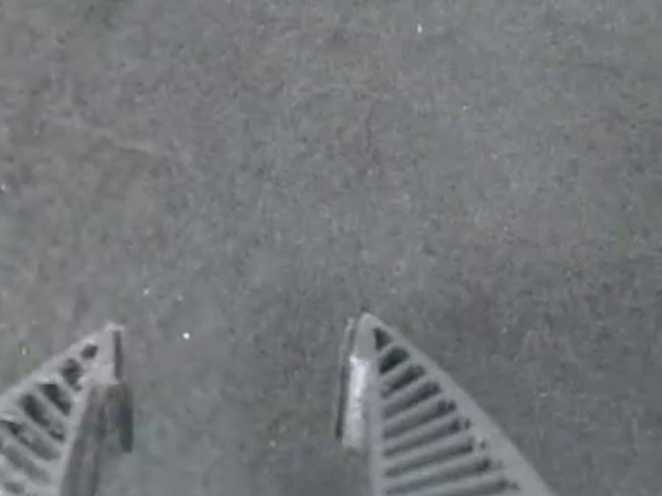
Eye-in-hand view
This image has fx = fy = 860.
For the surface at [574, 472] versus the surface at [579, 69], closer to the camera is the surface at [574, 472].
Measured from the camera, the surface at [159, 205] is 17.5 centimetres away.
The range from the camera to the surface at [146, 315] is 16.8 centimetres.
